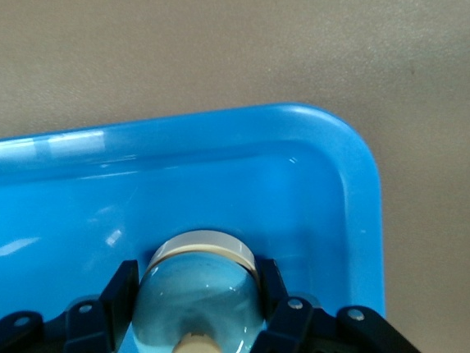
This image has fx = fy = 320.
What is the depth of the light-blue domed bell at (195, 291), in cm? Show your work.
Actual size ≈ 5.2 cm
Endpoints: (139, 291), (260, 291)
Size in pixels = 260 − 139 = 121 px
Depth = focal length × actual size / size in pixels = 320 × 5.2 / 121 = 13.8 cm
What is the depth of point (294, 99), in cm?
14.8
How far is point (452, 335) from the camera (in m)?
0.165
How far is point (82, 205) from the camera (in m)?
0.159
